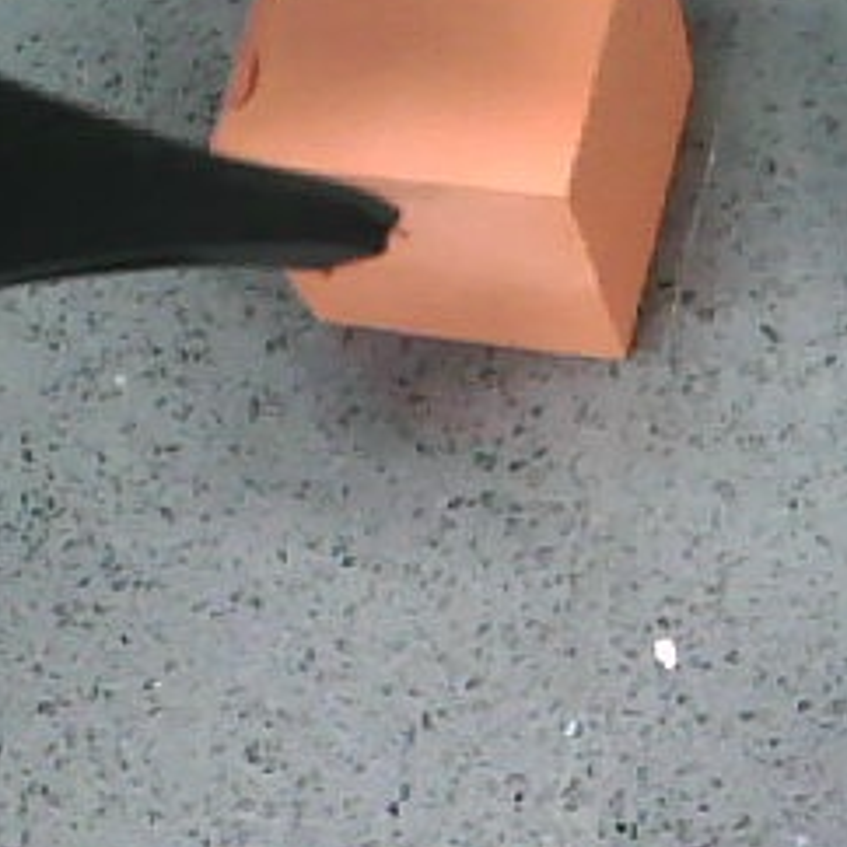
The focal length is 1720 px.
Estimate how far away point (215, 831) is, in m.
0.307
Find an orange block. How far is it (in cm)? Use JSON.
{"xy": [467, 43], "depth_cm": 27.2}
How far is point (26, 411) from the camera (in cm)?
33.8
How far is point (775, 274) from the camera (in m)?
0.319
